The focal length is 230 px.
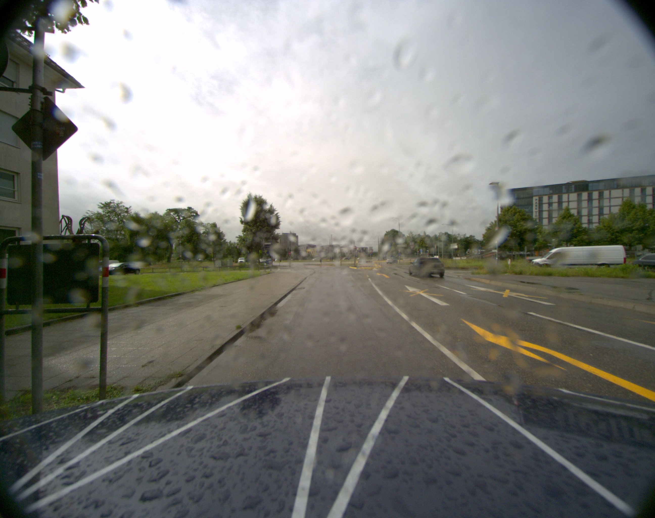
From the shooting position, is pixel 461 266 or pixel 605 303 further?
pixel 461 266

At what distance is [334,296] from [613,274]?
61.6 feet

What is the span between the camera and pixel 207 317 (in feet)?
21.3

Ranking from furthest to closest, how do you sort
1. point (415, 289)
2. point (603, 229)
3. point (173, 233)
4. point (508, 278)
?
point (603, 229) → point (173, 233) → point (508, 278) → point (415, 289)

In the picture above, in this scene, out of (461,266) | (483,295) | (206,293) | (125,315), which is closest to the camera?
(125,315)

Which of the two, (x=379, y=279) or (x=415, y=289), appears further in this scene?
(x=379, y=279)

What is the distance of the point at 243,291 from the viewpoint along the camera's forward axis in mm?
11708

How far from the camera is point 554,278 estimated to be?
15.2m

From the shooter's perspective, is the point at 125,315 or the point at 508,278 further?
the point at 508,278

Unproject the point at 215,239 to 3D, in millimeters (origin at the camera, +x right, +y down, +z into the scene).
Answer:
(-29723, -5653, 60110)

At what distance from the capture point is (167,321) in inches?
238

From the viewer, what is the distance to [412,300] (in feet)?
28.9

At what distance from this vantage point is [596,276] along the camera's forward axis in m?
15.0

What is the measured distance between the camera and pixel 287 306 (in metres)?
8.39

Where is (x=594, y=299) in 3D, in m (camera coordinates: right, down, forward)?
(8.74, 1.25, 7.55)

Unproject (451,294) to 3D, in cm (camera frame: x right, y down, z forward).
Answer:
(527, 140, 984)

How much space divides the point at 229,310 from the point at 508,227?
6432cm

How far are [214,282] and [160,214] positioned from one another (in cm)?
5181

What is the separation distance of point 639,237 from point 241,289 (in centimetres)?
7278

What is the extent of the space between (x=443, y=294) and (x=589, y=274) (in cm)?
1411

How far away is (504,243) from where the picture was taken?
52.6 m

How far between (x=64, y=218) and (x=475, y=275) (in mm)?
30805

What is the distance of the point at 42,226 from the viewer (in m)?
12.2
